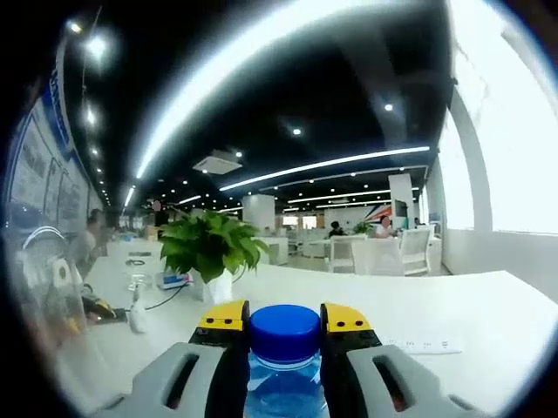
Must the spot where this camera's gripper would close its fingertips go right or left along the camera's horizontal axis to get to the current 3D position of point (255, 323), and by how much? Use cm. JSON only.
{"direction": "left", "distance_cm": 2.7}

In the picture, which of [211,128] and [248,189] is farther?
[248,189]

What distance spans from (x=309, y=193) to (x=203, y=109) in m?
3.795

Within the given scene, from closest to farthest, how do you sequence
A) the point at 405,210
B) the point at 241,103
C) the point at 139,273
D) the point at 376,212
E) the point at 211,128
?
the point at 139,273 → the point at 241,103 → the point at 211,128 → the point at 405,210 → the point at 376,212

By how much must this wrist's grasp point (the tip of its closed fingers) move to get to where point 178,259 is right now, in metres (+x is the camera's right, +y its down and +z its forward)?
(-0.317, 0.074, 0.322)

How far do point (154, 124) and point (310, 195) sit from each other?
14.449 ft

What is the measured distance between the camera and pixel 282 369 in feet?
0.247

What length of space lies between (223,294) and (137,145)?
389.1 cm

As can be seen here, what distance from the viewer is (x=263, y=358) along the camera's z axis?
0.248 ft

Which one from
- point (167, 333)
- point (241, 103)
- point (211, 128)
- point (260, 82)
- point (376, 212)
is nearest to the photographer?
point (167, 333)

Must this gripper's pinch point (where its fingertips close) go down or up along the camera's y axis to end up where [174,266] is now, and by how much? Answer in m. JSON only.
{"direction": "down", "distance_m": 0.099}

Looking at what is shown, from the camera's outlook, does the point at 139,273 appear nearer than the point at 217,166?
Yes

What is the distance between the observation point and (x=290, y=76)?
1.891m

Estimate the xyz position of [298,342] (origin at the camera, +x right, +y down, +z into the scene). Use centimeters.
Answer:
(0.6, 6.2, 7.3)

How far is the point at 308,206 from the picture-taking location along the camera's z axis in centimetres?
531.5

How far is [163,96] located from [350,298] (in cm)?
303.6

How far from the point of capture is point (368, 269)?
1.193 metres

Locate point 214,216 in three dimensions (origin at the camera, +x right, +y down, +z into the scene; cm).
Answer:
(-21.9, 0.6, 53.9)

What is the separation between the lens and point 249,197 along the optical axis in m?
5.332

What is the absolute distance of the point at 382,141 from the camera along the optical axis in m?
3.198

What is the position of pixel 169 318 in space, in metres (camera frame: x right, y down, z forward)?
(-0.326, 0.291, 0.380)

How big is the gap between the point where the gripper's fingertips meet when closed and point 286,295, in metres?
0.593

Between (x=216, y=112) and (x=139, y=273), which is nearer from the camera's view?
(x=139, y=273)

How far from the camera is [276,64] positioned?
5.537ft

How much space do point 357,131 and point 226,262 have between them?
3374 mm

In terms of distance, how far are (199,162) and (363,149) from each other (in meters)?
3.591

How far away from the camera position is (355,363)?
4.8 centimetres
